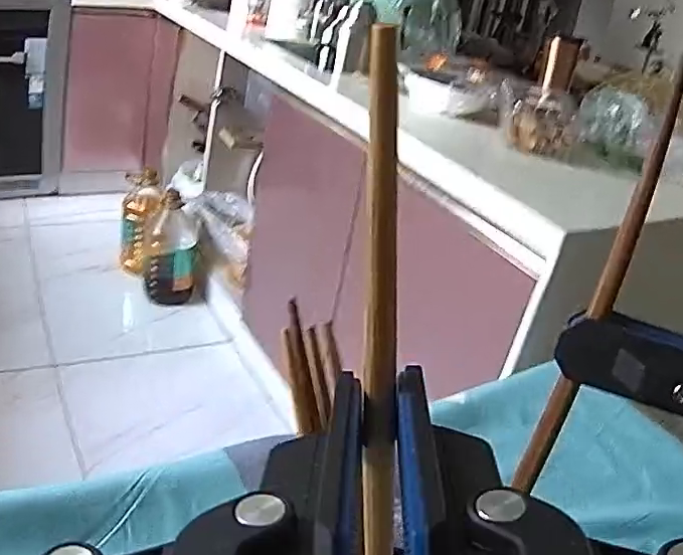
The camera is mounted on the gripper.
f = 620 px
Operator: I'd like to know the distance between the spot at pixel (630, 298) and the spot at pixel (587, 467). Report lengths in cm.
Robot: 44.8 cm
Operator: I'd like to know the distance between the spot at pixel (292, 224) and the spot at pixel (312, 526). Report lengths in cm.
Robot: 121.4 cm
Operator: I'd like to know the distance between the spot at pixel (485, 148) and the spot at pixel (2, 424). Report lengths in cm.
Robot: 117.1 cm
